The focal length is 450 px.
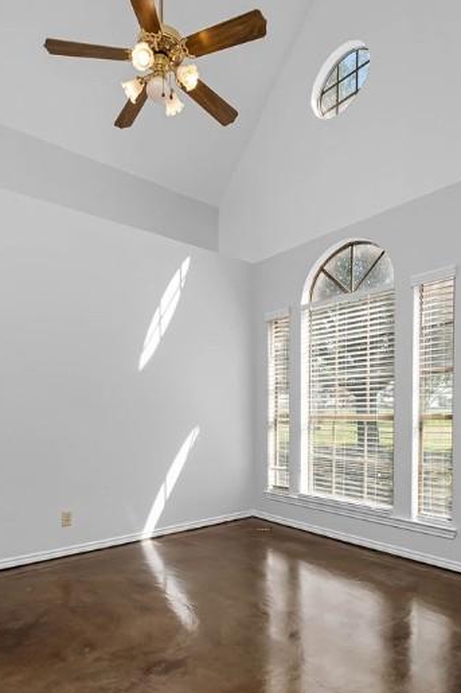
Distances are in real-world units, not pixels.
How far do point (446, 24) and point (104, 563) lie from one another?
16.4 ft

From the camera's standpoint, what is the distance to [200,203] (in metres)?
5.93

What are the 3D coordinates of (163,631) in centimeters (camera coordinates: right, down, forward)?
(-38, 163, 236)

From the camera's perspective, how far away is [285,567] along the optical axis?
11.3 ft

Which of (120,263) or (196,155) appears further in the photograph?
(196,155)

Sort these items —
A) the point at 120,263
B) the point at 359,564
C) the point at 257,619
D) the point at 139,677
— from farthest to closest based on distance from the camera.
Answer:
the point at 120,263, the point at 359,564, the point at 257,619, the point at 139,677

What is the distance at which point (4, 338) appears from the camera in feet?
11.7

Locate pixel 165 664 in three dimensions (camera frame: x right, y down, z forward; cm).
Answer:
(-32, 158, 203)

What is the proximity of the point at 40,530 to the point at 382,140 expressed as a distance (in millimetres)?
4465

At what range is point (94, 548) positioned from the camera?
3811mm

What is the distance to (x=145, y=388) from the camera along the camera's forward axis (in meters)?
4.38

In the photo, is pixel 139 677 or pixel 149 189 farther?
pixel 149 189

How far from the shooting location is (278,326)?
203 inches

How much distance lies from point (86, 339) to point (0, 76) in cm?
232

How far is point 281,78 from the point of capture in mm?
5286

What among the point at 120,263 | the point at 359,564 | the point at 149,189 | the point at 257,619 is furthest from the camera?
the point at 149,189

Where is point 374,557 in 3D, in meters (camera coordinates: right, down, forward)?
(1.21, 1.79, 3.69)

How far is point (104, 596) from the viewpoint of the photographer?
9.30 feet

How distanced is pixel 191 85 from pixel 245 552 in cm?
347

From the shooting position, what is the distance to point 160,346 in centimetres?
456

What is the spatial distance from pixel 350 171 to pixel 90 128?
8.32 feet

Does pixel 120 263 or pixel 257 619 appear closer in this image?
pixel 257 619

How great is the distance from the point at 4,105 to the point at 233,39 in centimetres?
252
